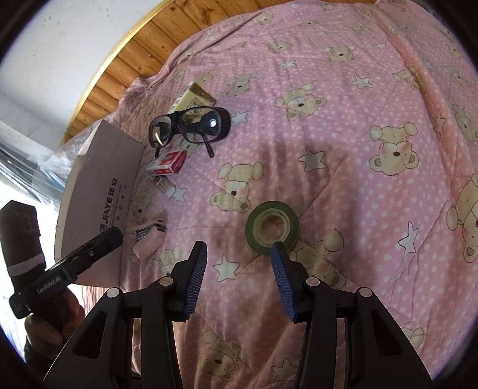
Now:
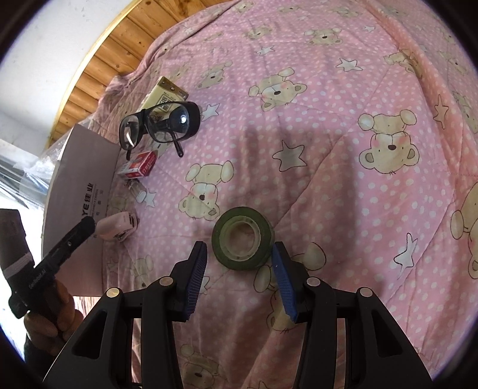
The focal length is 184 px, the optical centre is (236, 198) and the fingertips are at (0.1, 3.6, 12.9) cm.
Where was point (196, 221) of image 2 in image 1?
[227, 213]
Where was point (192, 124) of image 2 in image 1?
[224, 128]
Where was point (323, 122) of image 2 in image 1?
[340, 132]
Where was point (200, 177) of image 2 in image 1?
[231, 175]
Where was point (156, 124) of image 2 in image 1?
[186, 126]
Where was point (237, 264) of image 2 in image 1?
[268, 250]
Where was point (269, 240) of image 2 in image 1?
[297, 229]
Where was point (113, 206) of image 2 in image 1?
[138, 200]
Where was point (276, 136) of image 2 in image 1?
[301, 142]
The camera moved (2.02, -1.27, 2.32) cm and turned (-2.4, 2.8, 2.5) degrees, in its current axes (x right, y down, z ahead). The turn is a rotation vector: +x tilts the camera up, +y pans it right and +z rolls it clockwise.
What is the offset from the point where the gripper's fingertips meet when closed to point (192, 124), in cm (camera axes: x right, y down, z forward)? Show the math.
In image 1: (224, 128)
Lens distortion: too large to triangulate
Depth by eye ≈ 19.9 cm
Right of the camera ≈ -5.2 cm
Down from the camera ≈ -8.6 cm
Offset = (right, down, depth) - fingertips = (-5.2, -8.6, 19.9) - (0.1, 3.6, 12.9) = (-5.3, -12.2, 7.0) cm
Between the fingers? no
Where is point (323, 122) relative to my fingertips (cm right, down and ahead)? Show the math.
In image 1: (340, 132)
Lens distortion: too large to triangulate
Depth by eye ≈ 13.1 cm
Right of the camera ≈ 7.2 cm
Down from the camera ≈ -6.2 cm
Offset = (right, down, depth) - fingertips = (7.2, -6.2, 13.1) - (0.1, 3.6, 12.9) = (7.1, -9.8, 0.2) cm
Between the fingers? no
